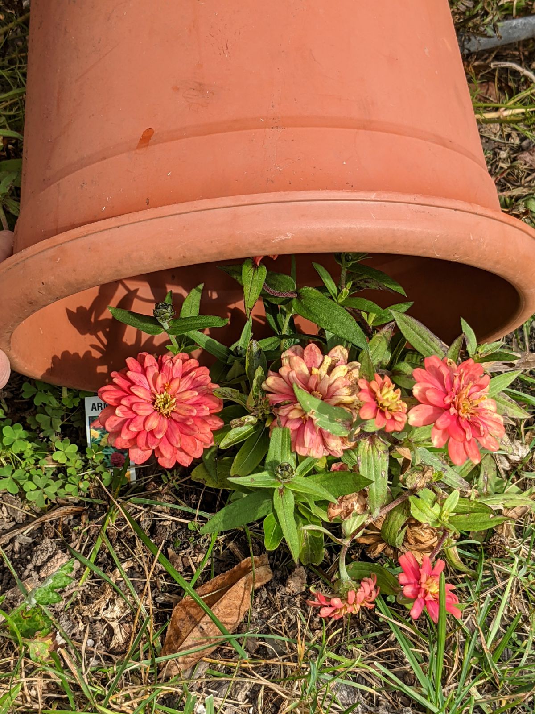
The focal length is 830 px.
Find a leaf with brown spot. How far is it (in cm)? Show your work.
Pixel: (222, 606)
Edges: (162, 666), (266, 556)
Apparent size = √((266 - 162)² + (666 - 556)²) = 151 px
Physical size ≈ 8.5 cm
Depth = focal length × physical size / apparent size = 830 × 8.5 / 151 = 46.7 cm
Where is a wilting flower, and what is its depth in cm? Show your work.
Pixel: (161, 409)
Edges: (98, 395), (223, 422)
Apparent size = √((223 - 98)² + (422 - 395)²) = 128 px
Physical size ≈ 6.3 cm
Depth = focal length × physical size / apparent size = 830 × 6.3 / 128 = 40.9 cm
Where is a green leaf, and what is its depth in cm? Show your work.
Pixel: (374, 470)
Edges: (371, 435), (376, 516)
Apparent size = √((376 - 371)² + (516 - 435)²) = 81 px
Physical size ≈ 4.1 cm
Depth = focal length × physical size / apparent size = 830 × 4.1 / 81 = 42.0 cm
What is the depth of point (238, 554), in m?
0.493
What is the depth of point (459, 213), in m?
0.371
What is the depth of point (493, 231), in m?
0.381
